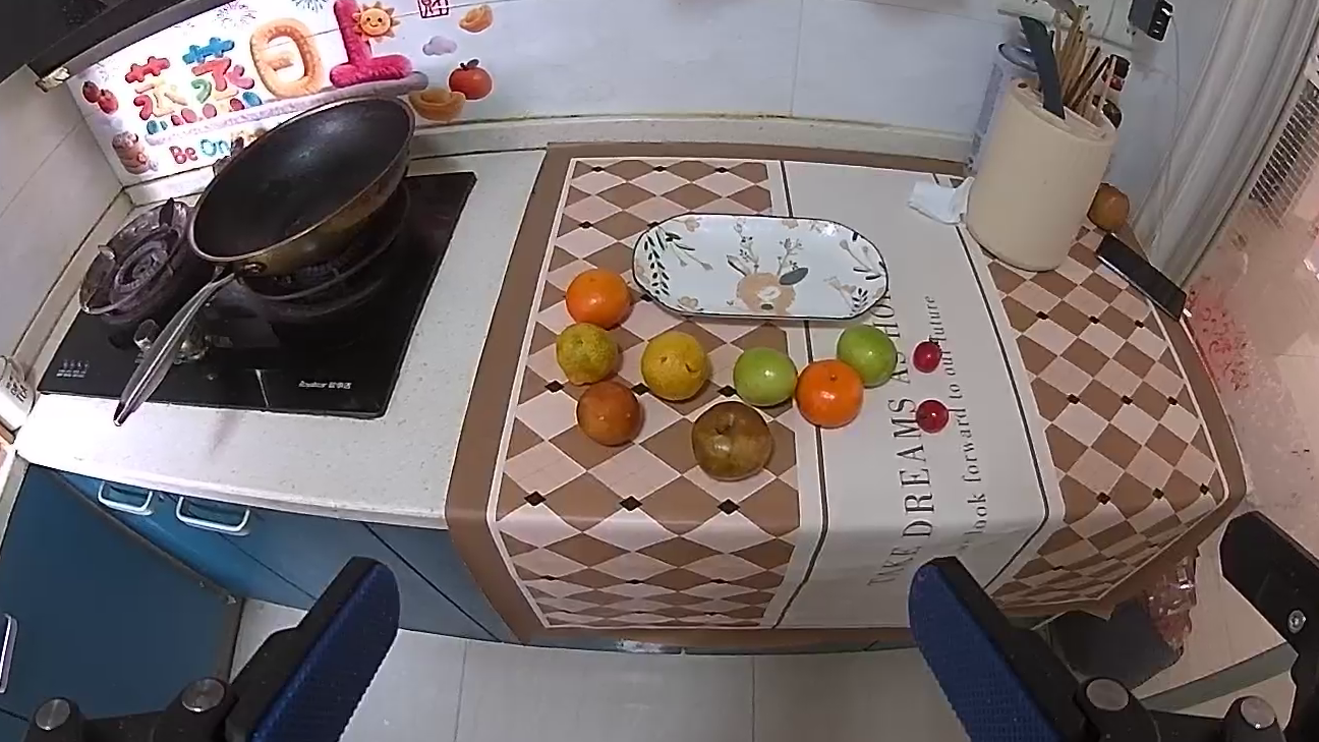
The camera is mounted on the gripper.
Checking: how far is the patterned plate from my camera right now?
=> 691 mm
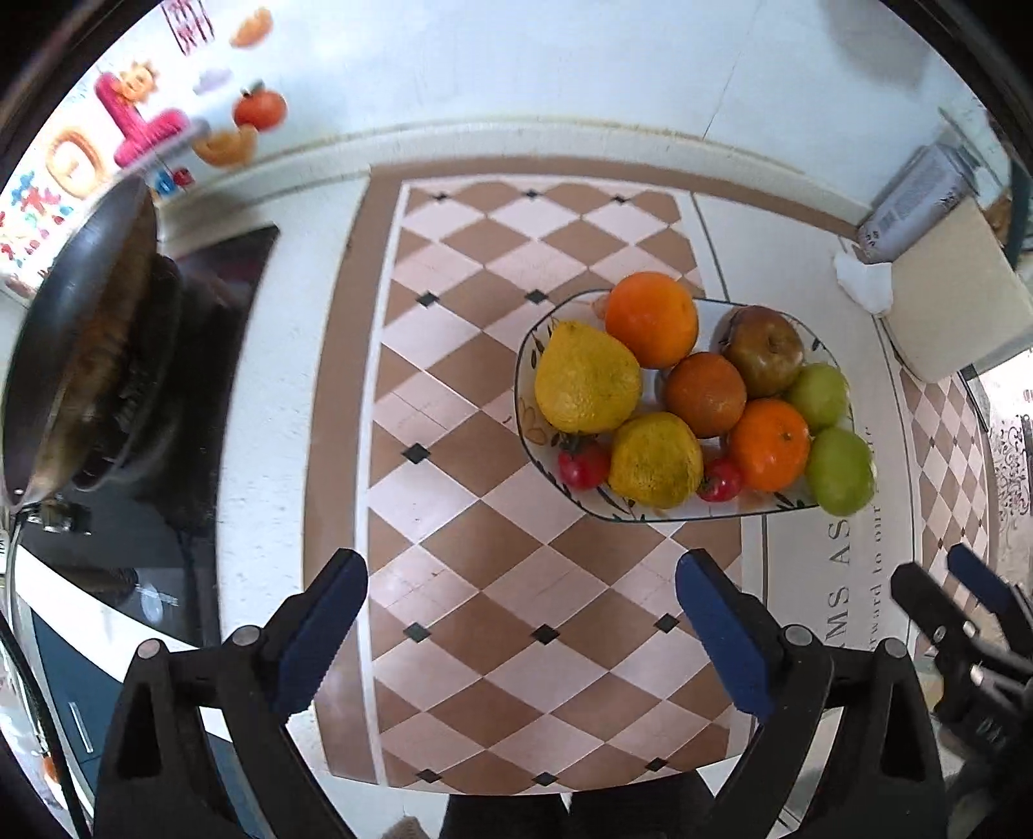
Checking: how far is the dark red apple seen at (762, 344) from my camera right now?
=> 217 mm
